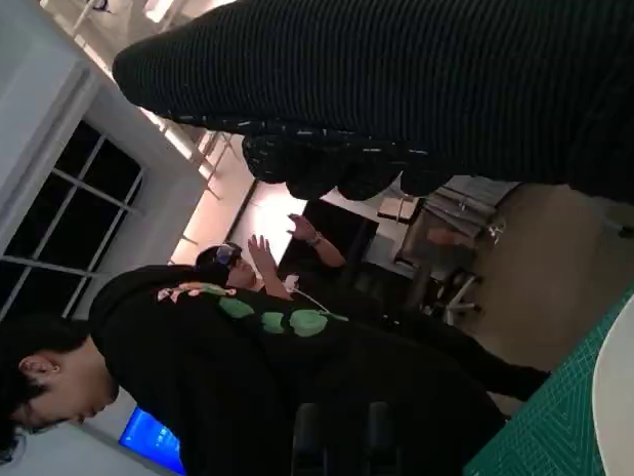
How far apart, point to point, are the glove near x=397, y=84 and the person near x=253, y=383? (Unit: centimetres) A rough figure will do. roughly 43 cm
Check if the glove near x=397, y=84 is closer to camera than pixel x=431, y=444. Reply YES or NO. YES
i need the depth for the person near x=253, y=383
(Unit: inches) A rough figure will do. roughly 18 in
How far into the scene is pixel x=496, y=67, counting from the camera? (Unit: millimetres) roughly 65 mm
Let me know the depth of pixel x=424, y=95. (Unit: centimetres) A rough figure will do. roughly 7 cm
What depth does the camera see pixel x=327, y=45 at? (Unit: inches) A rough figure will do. roughly 3 in
